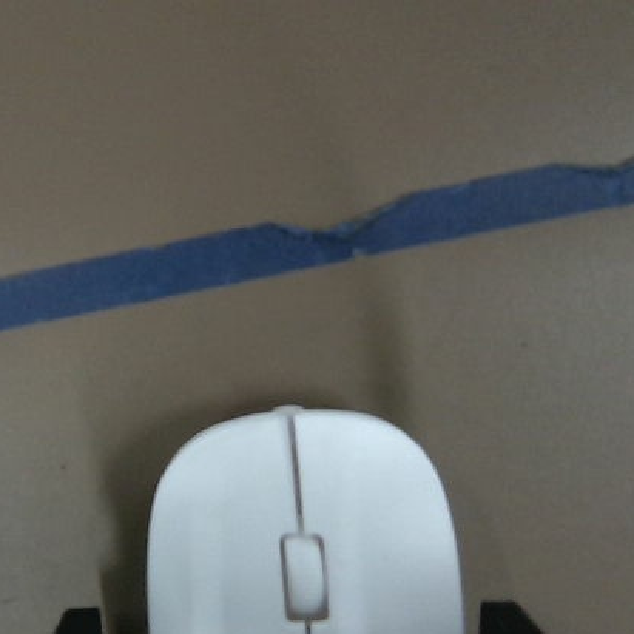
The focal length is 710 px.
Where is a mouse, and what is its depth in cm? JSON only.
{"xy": [304, 571], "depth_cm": 12.6}
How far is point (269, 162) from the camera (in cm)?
13.2
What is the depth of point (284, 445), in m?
0.13
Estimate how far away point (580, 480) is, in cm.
14.6
